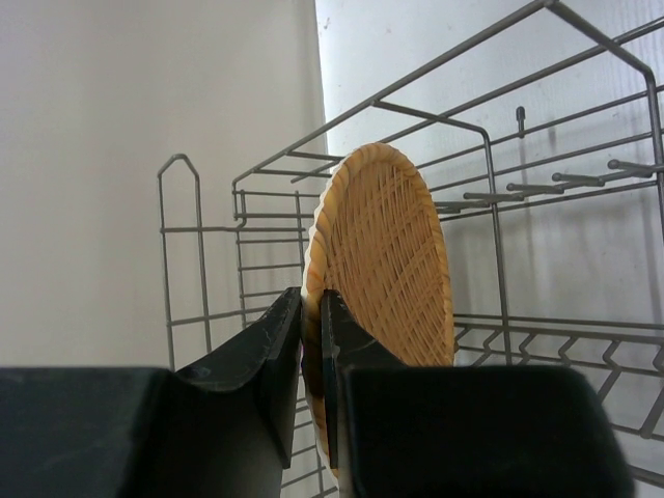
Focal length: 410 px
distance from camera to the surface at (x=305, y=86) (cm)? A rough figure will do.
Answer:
59 centimeters
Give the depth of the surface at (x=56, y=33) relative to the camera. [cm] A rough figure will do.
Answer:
41 centimeters
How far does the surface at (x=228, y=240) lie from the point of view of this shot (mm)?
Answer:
490 millimeters
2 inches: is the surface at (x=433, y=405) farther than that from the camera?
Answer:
Nope
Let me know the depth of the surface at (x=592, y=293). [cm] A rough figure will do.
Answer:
30 centimeters
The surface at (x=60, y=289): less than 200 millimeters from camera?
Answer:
Nope
